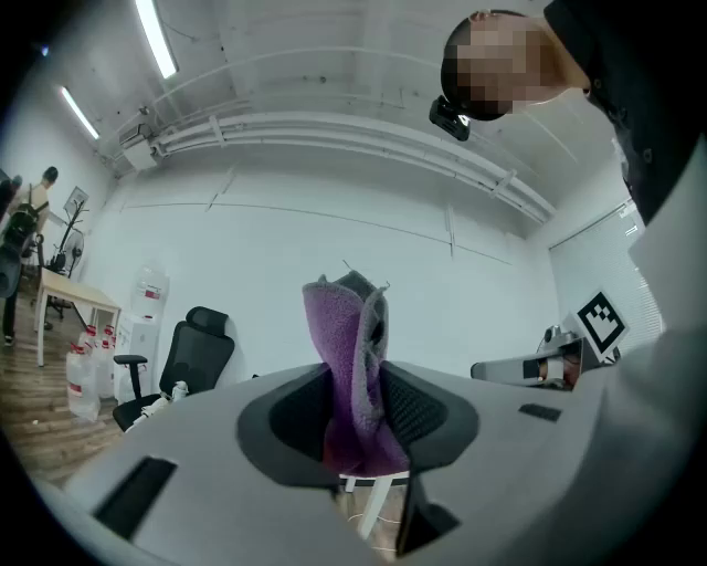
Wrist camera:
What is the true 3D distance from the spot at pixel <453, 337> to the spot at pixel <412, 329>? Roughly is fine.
About 0.39 metres apart.
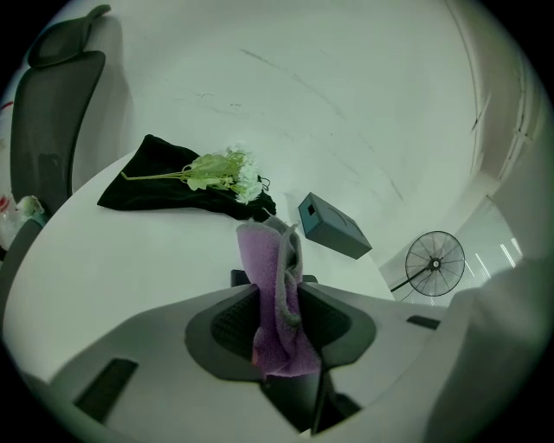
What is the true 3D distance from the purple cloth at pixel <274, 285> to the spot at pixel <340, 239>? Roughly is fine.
About 0.31 metres apart.
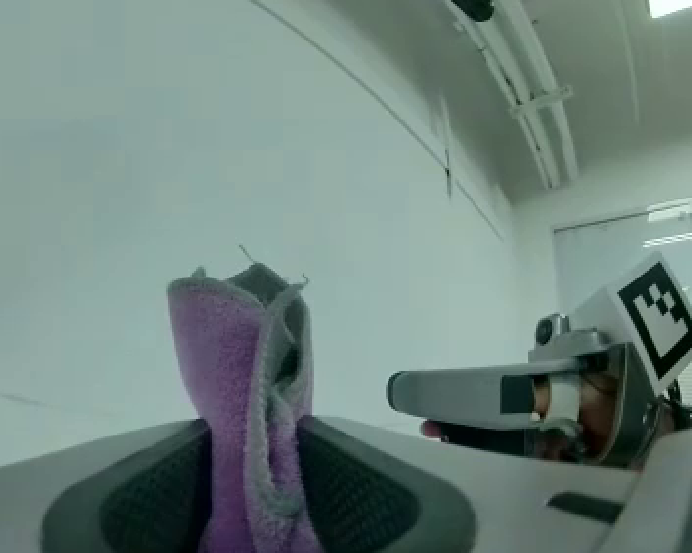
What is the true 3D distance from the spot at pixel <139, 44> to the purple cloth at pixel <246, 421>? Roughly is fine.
About 0.73 metres apart.
